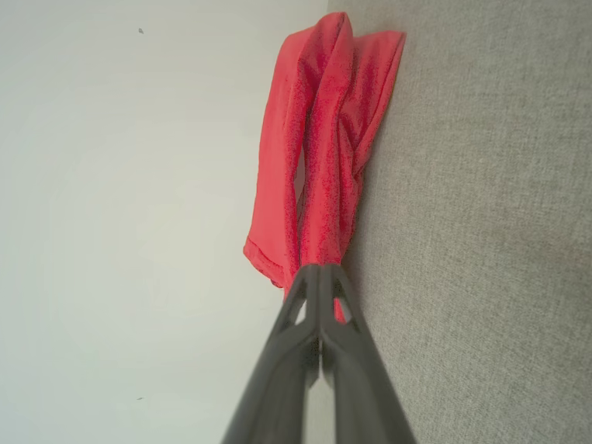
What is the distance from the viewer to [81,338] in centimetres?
55.8

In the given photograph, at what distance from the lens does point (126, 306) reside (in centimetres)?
56.9

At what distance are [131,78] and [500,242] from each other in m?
0.50

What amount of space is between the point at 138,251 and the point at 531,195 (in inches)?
20.69

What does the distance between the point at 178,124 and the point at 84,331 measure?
0.32m

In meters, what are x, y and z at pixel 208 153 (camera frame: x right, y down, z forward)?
(-0.120, -0.094, 0.554)

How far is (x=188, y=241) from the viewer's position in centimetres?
57.0

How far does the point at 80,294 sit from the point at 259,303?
0.25 metres

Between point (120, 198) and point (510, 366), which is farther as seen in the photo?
point (120, 198)

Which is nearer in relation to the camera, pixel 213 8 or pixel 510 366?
pixel 510 366

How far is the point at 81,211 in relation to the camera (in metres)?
0.53

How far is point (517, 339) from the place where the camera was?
0.13 m

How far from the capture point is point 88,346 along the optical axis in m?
0.56

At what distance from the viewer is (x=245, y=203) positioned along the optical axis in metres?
0.57

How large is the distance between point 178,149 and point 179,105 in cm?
5.5

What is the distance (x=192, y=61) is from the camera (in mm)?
527

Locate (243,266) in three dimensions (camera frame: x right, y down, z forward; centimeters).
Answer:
(-8.0, 6.9, 58.7)

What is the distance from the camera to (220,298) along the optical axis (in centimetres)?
59.2

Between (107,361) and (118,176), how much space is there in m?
0.27

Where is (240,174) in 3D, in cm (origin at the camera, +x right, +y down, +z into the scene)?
(-7.9, -6.7, 56.6)
